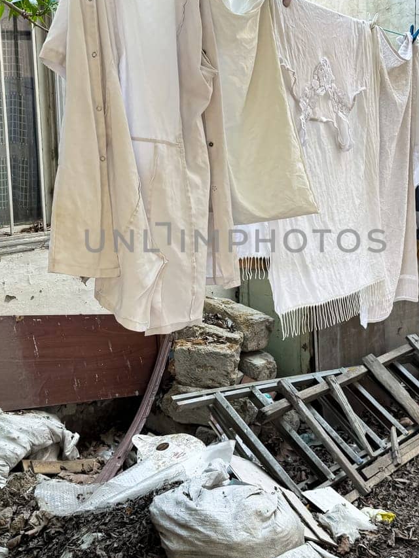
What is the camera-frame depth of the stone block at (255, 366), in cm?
394.3
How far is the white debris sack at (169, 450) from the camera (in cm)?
313.5
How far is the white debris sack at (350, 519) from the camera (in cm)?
296.7
